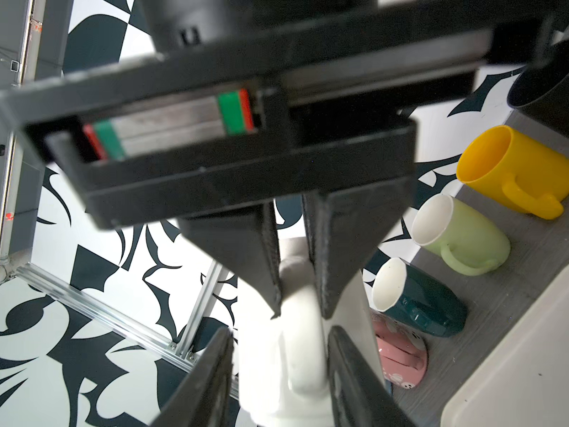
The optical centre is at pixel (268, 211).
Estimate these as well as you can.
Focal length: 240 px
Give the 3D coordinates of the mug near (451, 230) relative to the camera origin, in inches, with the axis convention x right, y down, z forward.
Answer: (9.1, 1.3, 12.6)
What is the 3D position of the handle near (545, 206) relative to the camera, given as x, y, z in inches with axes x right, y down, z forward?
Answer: (11.9, 0.1, 10.7)
